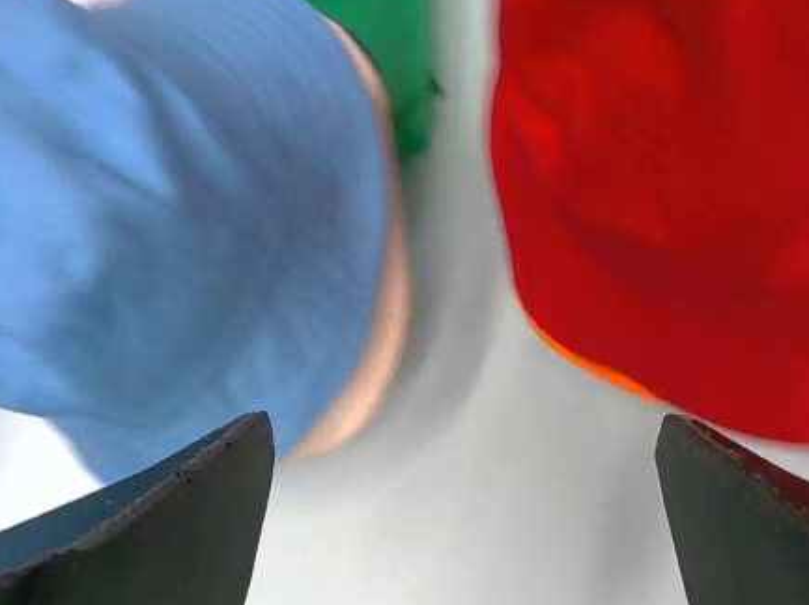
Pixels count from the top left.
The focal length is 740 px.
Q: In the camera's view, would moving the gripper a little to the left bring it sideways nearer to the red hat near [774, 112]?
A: no
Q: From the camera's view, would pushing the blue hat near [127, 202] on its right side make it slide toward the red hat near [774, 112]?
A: no
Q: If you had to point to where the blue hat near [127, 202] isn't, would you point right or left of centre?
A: right
